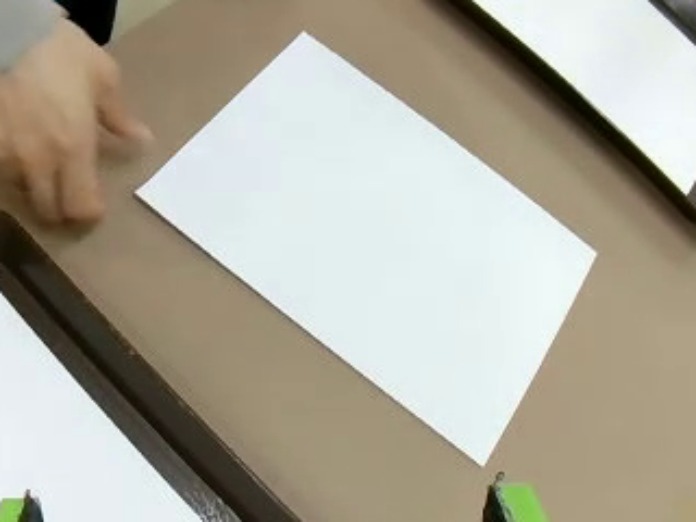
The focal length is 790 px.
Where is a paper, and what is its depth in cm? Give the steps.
Pixel: (340, 205)
Edge pixels: (222, 113), (541, 361)
Size in pixels = √((541 - 222)² + (361 - 113)²) = 404 px
Real size ≈ 29.5 cm
Depth = focal length × real size / size in pixels = 790 × 29.5 / 404 = 57.7 cm
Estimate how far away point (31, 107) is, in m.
0.441
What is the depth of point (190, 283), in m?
0.510
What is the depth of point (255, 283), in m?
0.519
